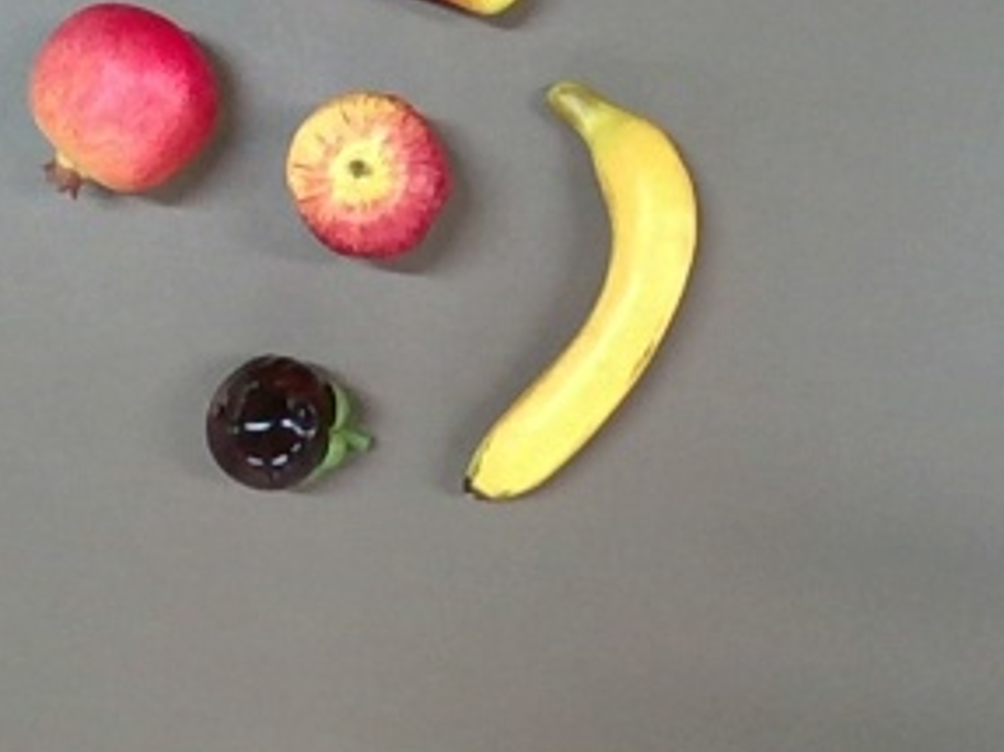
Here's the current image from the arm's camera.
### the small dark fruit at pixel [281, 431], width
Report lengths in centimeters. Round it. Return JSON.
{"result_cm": 7}

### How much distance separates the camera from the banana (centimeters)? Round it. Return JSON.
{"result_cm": 61}

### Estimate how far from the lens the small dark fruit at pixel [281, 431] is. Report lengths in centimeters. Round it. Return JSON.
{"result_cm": 61}

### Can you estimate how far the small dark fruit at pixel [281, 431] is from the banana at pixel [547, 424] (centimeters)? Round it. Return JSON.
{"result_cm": 12}

